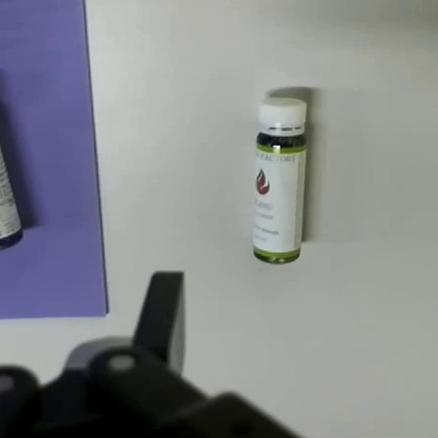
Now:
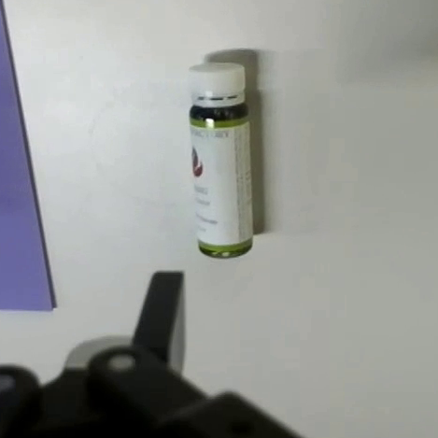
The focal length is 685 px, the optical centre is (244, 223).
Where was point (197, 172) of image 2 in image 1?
[263, 190]
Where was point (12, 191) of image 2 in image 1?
[80, 208]
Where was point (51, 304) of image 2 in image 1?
[105, 310]
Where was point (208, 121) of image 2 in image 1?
[275, 147]
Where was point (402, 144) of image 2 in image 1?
[426, 166]
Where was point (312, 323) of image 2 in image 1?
[341, 318]
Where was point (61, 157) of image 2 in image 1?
[129, 177]
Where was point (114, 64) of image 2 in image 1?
[187, 96]
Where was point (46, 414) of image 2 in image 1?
on the gripper
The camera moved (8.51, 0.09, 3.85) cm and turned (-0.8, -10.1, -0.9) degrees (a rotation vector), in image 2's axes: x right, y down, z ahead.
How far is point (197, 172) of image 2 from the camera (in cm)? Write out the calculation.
In image 1: (263, 190)
Lens distortion: small
Without the rotation = (263, 190) rotated by (0.8, 10.1, 0.9) degrees = (386, 181)
Parallax in x = 386 − 197 = 189 px
Pixels from centre = 386 − 244 = 142 px
Depth = (focal length × move right − pixels from centre × move ahead) ÷ parallax = (685 × 8.51 − 142 × 3.85) ÷ 189 = (5829.35 − 546.7) ÷ 189 = 5282.65 ÷ 189 = 28.0 cm
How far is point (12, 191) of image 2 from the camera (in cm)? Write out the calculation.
In image 1: (80, 208)
Lens distortion: small
Without the rotation = (80, 208) rotated by (0.8, 10.1, 0.9) degrees = (204, 197)
Parallax in x = 204 − 12 = 192 px
Pixels from centre = 204 − 244 = -40 px
Depth = (focal length × move right − pixels from centre × move ahead) ÷ parallax = (685 × 8.51 − (-40) × 3.85) ÷ 192 = (5829.35 − (-154)) ÷ 192 = 5983.35 ÷ 192 = 31.2 cm
